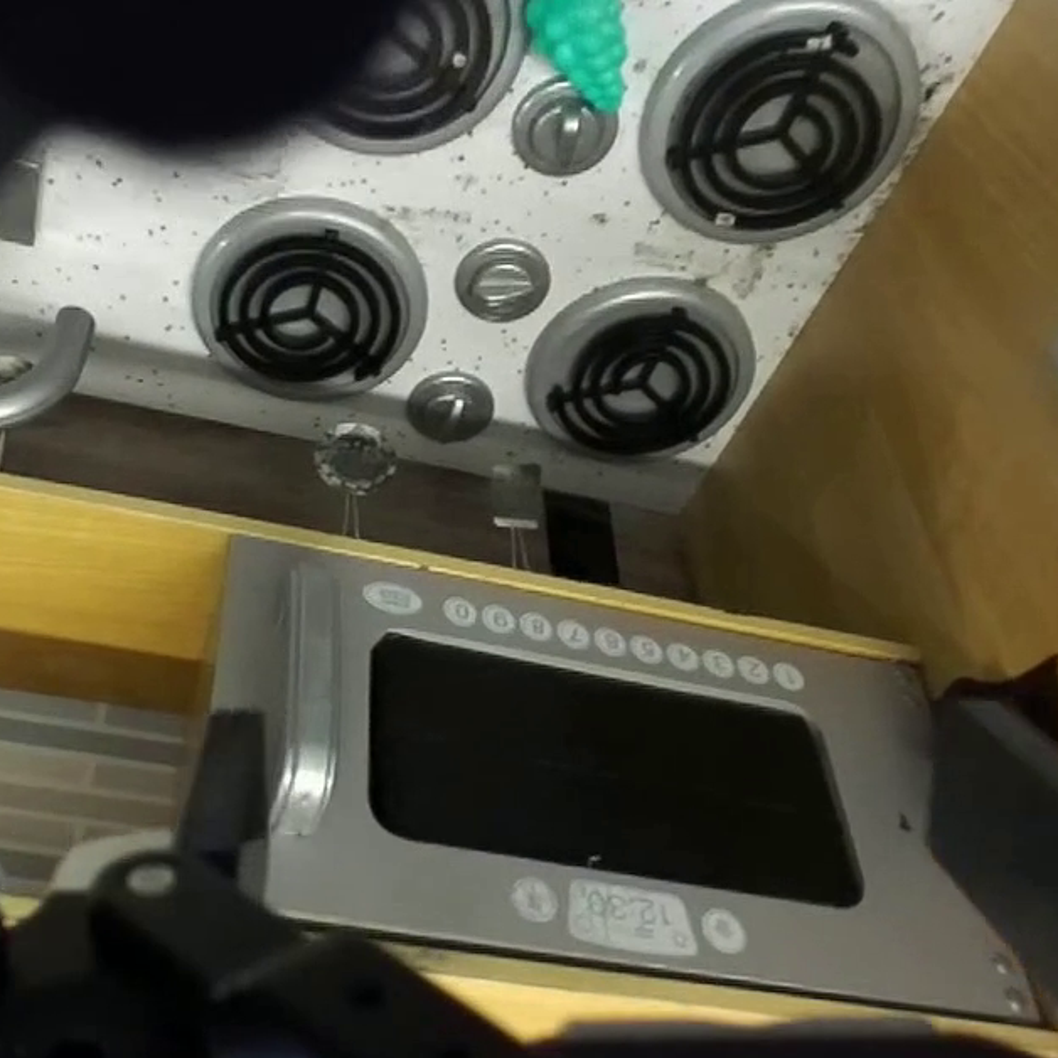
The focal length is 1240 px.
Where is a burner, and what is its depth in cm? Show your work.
Location: (305, 288)
Endpoints: (194, 299), (423, 299)
Span in pixels = 423 − 194 = 229 px
Physical span ≈ 13.0 cm
Distance = focal length × physical span ÷ span in pixels = 1240 × 13.0 ÷ 229 = 70.4 cm
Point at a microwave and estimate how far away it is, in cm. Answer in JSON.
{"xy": [598, 785], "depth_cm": 48.1}
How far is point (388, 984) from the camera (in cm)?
9.2
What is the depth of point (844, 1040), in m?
0.096
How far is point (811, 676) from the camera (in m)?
0.547
